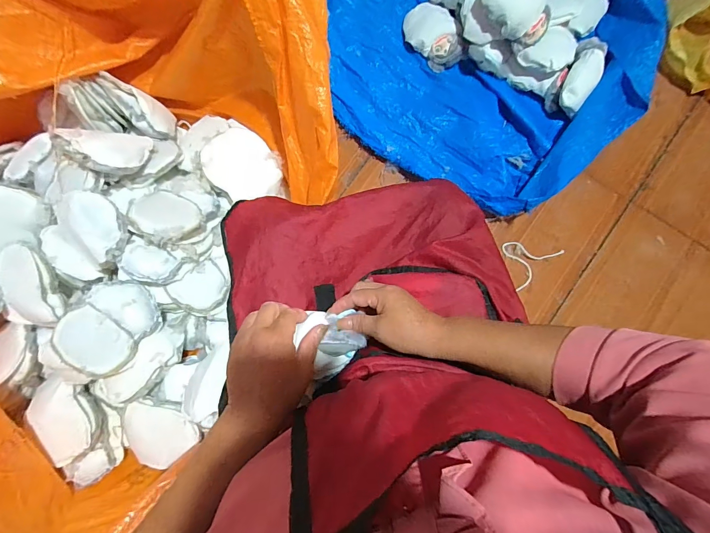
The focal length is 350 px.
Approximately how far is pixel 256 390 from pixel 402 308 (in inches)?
6.69

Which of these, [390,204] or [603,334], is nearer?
[603,334]

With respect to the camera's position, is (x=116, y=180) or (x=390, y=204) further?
(x=116, y=180)

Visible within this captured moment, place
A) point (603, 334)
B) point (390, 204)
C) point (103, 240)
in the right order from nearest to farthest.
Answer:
point (603, 334) < point (390, 204) < point (103, 240)

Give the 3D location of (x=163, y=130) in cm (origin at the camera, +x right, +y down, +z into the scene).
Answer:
(-43.7, -31.1, 79.5)

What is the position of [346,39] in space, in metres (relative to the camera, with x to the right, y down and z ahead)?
(-0.023, -0.594, 0.910)

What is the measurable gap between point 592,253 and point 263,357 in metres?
0.83

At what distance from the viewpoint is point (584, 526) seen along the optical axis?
7.14 inches

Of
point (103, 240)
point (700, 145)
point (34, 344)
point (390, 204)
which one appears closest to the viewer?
point (390, 204)

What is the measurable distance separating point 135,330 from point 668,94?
49.25 inches

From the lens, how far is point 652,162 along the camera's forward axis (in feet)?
2.72

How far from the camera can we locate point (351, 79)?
2.930 ft

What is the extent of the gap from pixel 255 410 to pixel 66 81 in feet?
2.63

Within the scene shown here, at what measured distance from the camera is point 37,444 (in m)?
0.68

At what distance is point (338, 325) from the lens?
0.42m

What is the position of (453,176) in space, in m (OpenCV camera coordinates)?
(0.242, -0.220, 0.850)

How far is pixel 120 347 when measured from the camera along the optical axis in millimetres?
669

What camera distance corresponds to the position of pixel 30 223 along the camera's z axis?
0.72m

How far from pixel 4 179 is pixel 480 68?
44.70 inches

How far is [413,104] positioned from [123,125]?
2.326 feet

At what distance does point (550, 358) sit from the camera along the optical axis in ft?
1.07

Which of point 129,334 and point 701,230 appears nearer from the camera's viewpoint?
point 129,334

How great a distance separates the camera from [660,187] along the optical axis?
833mm
